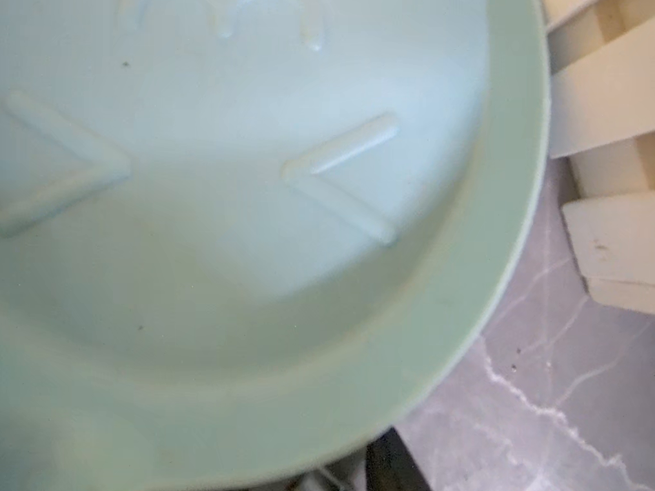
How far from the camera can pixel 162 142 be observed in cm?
9.3

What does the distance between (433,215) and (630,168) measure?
4.2 centimetres

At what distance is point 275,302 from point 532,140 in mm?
66

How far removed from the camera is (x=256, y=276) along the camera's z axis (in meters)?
0.098

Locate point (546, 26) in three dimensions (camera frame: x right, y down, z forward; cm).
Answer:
(5.0, -4.7, 9.9)

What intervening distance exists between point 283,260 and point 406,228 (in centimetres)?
2.9

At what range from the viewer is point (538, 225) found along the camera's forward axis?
0.370 feet

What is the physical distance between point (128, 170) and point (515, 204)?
0.085 m

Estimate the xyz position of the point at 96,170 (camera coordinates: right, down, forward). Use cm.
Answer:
(-5.1, -1.6, 9.1)

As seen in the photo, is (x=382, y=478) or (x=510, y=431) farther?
(x=510, y=431)

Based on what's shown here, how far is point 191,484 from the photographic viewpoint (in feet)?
0.253

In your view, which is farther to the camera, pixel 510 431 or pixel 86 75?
pixel 510 431

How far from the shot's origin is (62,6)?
8.8 centimetres

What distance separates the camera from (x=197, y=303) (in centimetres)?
9.5

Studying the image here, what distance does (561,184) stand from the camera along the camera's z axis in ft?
0.371

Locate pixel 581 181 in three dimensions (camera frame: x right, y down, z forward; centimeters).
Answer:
(6.3, -1.5, 11.0)

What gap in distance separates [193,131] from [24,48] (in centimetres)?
4.0

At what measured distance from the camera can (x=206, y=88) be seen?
3.73 inches

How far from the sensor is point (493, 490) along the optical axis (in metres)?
0.111

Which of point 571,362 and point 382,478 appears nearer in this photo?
point 382,478

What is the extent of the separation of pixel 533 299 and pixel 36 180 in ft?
0.390
